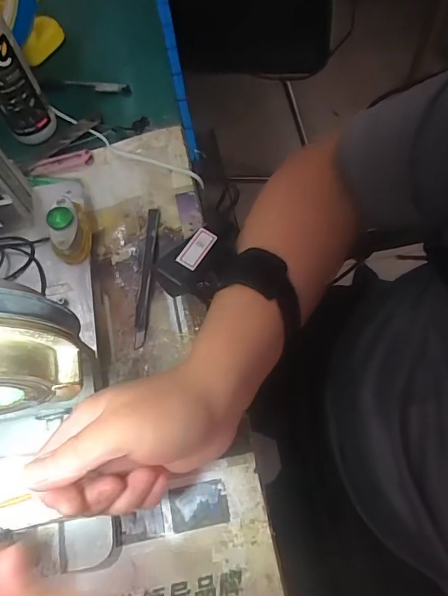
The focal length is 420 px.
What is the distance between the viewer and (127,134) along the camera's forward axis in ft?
1.53

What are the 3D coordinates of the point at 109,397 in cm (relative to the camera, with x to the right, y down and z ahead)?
(-6.7, 5.9, 24.5)

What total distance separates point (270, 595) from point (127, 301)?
26.8 centimetres

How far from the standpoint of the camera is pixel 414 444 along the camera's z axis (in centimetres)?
33.8

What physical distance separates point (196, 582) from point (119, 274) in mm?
270

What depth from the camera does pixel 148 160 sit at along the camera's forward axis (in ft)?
1.46

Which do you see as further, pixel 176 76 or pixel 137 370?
pixel 176 76

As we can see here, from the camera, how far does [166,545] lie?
32.1 centimetres

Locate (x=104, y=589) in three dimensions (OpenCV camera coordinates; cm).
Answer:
(-8.9, 21.7, 30.9)

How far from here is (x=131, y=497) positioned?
0.849 feet

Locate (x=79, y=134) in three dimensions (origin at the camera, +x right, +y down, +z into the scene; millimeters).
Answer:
(-164, -185, 471)

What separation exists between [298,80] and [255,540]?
98.5 centimetres

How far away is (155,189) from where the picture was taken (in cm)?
43.4

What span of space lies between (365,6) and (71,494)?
1067 mm

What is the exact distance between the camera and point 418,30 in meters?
1.17

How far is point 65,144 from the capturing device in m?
0.47

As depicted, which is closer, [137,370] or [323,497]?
[137,370]

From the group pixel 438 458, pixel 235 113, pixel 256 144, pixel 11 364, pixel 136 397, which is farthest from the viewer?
pixel 256 144

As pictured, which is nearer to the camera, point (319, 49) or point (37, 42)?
point (37, 42)

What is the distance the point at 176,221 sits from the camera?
42.1 centimetres

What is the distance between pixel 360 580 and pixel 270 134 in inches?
48.91

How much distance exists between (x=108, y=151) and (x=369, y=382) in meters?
0.36

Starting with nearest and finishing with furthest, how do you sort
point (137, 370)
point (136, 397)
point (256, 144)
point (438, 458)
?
point (136, 397) → point (438, 458) → point (137, 370) → point (256, 144)
